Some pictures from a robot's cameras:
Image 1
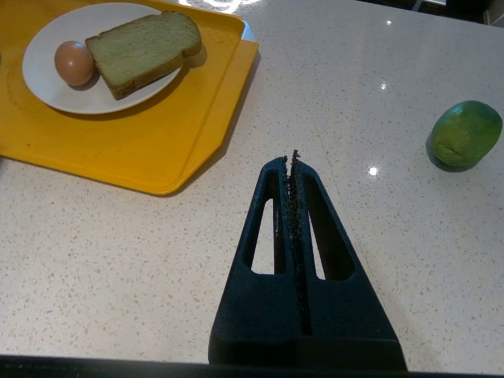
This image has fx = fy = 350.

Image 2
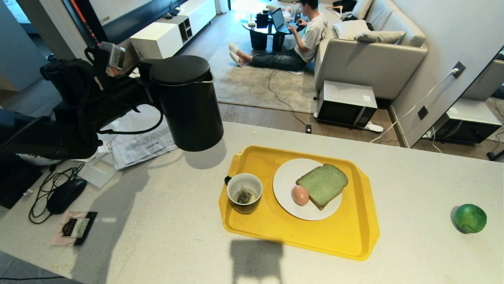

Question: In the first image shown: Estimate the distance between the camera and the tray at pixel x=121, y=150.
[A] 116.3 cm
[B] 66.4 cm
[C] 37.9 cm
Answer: C

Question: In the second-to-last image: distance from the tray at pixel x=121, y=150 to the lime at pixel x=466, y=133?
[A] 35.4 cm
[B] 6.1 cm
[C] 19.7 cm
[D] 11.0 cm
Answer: A

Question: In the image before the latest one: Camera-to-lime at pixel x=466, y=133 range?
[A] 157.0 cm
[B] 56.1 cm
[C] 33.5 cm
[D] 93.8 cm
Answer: C

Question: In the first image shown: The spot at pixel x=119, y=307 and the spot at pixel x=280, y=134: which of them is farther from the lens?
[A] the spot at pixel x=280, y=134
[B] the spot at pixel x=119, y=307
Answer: A

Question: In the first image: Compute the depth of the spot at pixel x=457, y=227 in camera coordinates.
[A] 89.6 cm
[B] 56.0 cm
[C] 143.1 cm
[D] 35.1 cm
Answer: D

